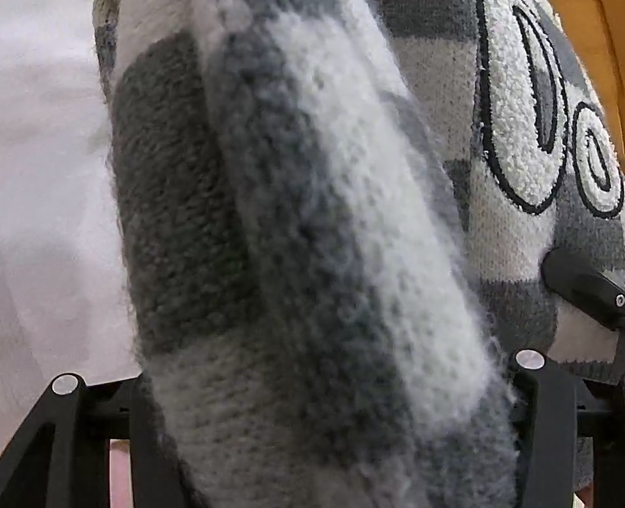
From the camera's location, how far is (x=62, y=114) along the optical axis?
318 mm

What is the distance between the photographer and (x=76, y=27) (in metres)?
0.311

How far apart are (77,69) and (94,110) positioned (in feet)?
0.160

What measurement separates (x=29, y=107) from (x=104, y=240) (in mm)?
158

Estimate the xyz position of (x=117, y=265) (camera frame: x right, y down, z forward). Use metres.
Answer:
(-0.205, 0.019, 0.378)

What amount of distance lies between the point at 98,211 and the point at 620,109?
1244mm

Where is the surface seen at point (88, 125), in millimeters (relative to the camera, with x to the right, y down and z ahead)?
(-233, -120, 339)

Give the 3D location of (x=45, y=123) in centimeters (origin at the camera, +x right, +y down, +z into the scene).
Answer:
(-26.8, -11.3, 30.6)

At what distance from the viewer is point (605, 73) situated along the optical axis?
811mm

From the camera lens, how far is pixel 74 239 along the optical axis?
1.120ft

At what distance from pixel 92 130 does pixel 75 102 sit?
0.035 metres

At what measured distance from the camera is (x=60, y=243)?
1.085 feet

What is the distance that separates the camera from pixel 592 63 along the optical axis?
82.2 centimetres

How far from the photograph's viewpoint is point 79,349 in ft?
1.146

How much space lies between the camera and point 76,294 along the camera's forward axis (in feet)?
1.135

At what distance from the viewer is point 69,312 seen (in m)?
0.341
